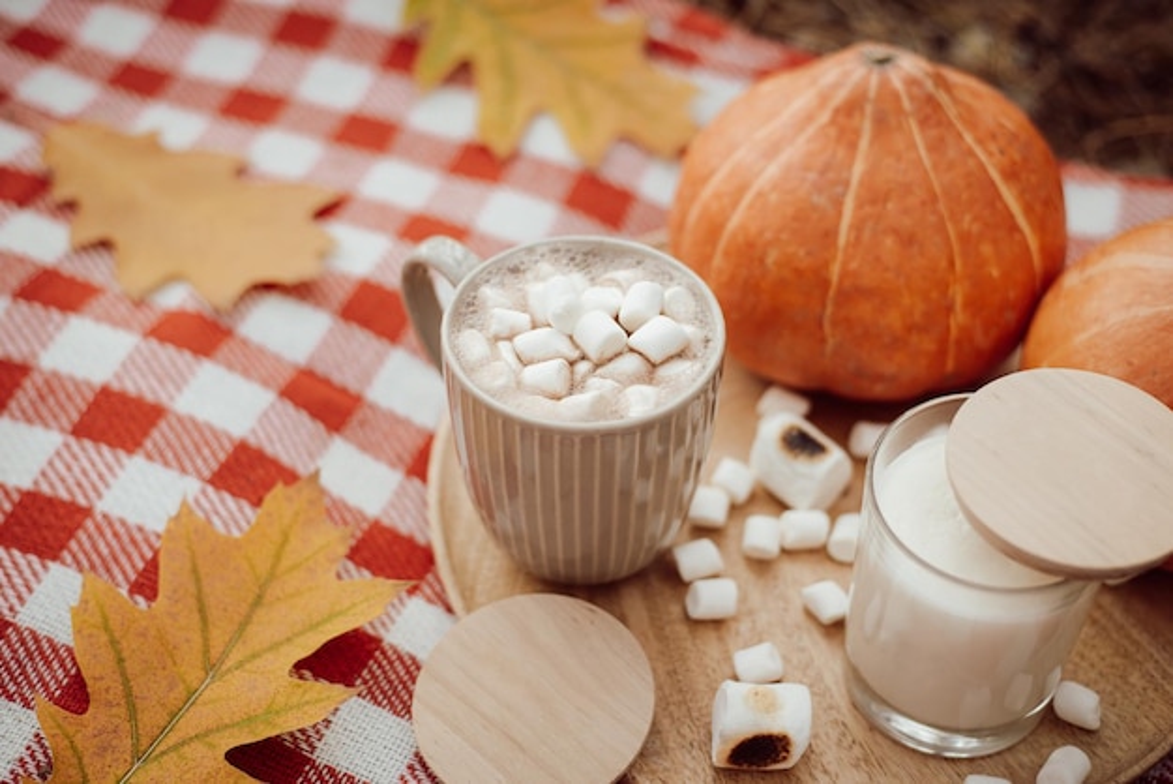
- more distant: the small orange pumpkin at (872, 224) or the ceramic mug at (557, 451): small orange pumpkin
